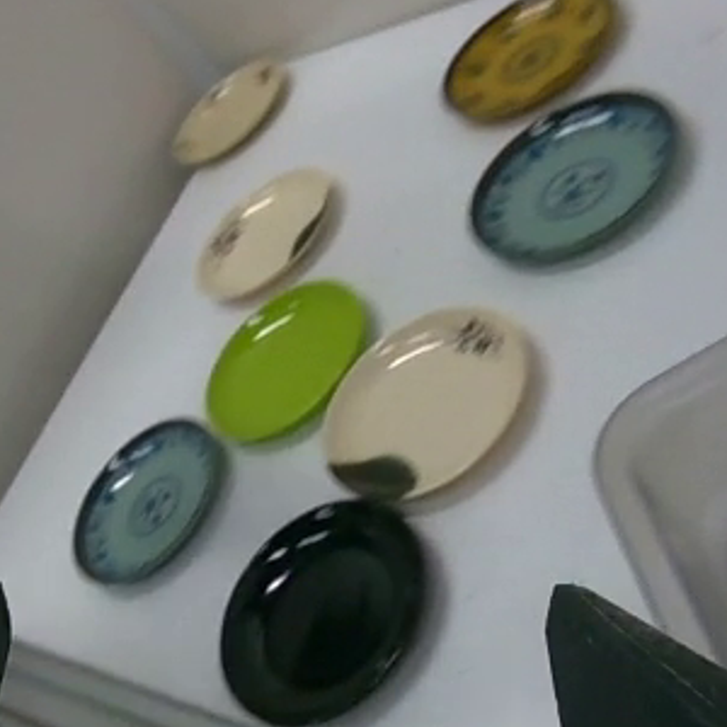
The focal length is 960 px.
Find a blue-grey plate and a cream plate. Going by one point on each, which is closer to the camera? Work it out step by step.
Blue-grey plate: at (151, 495), depth ≈ 76.9 cm
Cream plate: at (430, 398), depth ≈ 63.6 cm
Compare the depths: 63.6 < 76.9
Closer to the camera: cream plate
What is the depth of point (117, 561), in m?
0.748
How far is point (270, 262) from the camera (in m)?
0.849
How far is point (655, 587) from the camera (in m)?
0.374
